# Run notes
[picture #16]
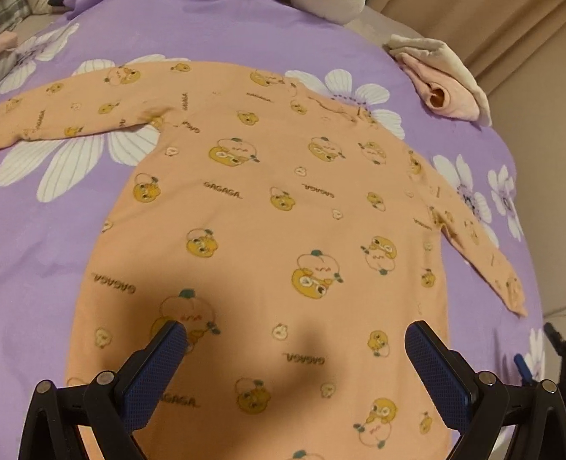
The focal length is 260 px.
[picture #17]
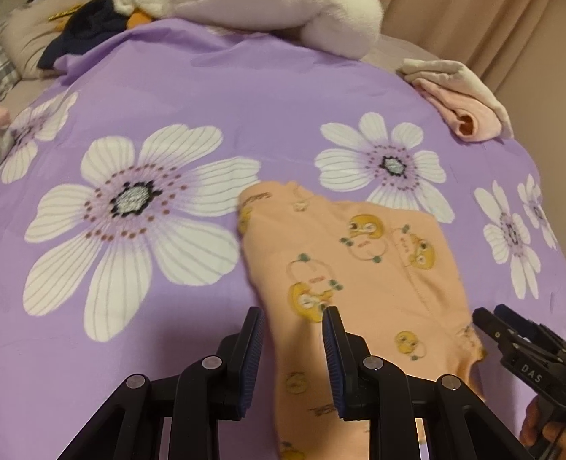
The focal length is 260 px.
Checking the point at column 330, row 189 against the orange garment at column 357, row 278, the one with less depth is the orange garment at column 357, row 278.
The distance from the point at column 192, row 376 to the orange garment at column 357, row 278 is 6 inches.
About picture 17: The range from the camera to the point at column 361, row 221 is 9 inches.
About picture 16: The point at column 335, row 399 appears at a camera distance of 7 inches.
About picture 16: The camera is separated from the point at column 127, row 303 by 6 inches.
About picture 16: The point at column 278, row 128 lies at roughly 11 inches from the camera.
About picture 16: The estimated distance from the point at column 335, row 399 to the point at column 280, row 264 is 5 inches.
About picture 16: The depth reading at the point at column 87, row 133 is 7 inches.
